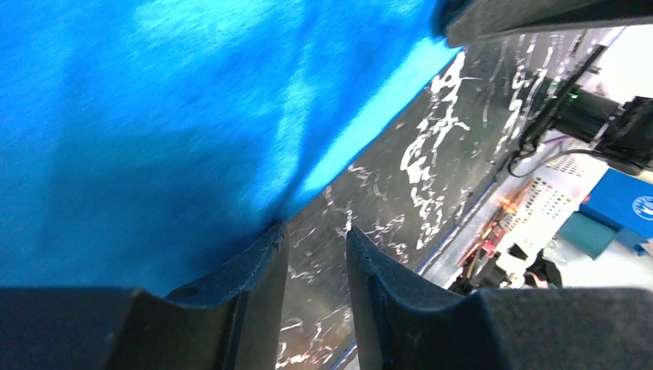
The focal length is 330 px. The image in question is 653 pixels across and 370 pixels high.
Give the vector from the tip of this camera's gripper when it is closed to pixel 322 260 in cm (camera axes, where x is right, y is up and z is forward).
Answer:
(0.4, -2.7, 5.5)

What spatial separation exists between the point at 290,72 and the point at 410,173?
14.3 centimetres

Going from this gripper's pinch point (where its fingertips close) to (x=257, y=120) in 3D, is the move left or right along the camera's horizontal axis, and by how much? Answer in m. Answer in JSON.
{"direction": "left", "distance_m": 0.018}

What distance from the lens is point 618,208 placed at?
2106 mm

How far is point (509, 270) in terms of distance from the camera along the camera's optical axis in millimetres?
1098

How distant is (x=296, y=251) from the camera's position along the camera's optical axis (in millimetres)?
174

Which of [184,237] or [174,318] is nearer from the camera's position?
[174,318]

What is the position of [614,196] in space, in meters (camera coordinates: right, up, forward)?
(1.901, -0.056, 2.126)

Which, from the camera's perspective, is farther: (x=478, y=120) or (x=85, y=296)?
(x=478, y=120)

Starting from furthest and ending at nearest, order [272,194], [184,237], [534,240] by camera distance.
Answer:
[534,240], [272,194], [184,237]

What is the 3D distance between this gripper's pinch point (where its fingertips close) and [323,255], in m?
0.056

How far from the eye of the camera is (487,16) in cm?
13.3

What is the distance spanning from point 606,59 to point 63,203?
0.741 meters

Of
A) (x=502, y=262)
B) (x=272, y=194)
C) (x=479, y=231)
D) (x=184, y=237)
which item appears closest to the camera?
(x=184, y=237)

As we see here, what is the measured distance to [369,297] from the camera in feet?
0.260

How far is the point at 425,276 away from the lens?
1.644ft

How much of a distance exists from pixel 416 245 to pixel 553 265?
7.534 ft

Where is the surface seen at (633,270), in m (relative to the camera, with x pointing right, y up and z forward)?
(1.991, -0.526, 2.093)

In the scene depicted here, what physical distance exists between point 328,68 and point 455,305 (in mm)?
95

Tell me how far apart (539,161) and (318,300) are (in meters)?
0.585

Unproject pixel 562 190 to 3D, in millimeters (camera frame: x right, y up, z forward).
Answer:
(498, -5, 678)

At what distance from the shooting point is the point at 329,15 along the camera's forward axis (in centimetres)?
10.3

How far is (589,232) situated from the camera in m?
2.193

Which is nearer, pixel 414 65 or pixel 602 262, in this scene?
pixel 414 65

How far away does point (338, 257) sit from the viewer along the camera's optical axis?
220 millimetres

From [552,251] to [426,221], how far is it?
101.31 inches

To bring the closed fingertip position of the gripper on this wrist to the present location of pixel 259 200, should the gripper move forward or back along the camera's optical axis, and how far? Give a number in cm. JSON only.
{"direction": "back", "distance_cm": 2.1}
